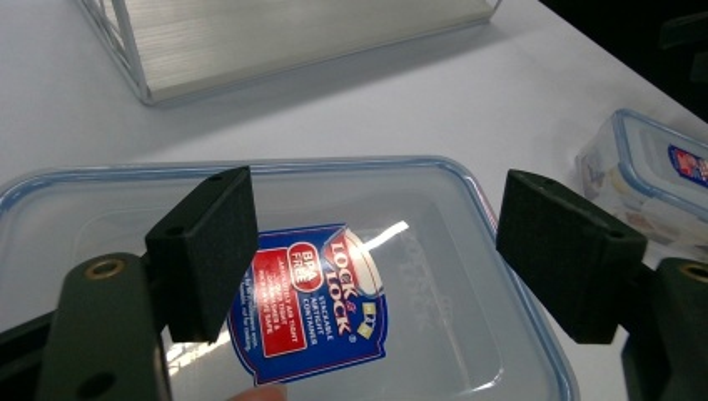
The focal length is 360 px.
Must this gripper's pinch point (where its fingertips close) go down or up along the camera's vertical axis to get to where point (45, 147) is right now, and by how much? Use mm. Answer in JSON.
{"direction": "up", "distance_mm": 25}

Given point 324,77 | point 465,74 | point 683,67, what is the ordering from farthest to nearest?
1. point 683,67
2. point 465,74
3. point 324,77

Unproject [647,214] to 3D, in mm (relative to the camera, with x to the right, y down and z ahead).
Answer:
(210, 10, 257)

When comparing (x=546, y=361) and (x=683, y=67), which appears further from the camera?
(x=683, y=67)

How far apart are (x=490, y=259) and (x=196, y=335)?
0.206 m

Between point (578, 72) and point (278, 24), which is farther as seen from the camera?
point (578, 72)

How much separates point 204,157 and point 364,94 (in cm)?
14.1

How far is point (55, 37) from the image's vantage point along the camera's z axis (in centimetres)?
24.9

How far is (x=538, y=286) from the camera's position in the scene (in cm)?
9.5

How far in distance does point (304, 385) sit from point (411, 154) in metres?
0.175

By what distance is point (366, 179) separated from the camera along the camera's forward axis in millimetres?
251

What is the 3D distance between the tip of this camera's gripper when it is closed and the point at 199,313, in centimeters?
5.7

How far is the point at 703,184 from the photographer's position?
25.9cm

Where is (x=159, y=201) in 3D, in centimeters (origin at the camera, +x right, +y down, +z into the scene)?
(-10.9, 0.0, 20.3)

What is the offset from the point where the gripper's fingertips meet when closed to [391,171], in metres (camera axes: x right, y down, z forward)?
(0.022, -0.017, 0.154)

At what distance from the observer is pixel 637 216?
0.263 m

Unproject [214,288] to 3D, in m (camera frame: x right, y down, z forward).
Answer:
(-0.030, 0.019, 0.078)

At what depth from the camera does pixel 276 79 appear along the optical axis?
283 millimetres

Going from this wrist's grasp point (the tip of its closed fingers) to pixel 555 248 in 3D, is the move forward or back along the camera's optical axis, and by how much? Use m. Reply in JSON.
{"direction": "back", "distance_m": 0.019}

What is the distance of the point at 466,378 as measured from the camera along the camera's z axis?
0.627 ft

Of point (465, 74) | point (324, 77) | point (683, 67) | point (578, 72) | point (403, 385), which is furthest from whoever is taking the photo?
point (683, 67)

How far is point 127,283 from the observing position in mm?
64

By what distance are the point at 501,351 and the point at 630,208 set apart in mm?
151

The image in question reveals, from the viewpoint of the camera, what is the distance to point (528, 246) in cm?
9.8

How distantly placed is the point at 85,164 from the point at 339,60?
0.678 feet

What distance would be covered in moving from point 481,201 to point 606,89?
285 millimetres

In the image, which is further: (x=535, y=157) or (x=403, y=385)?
(x=535, y=157)
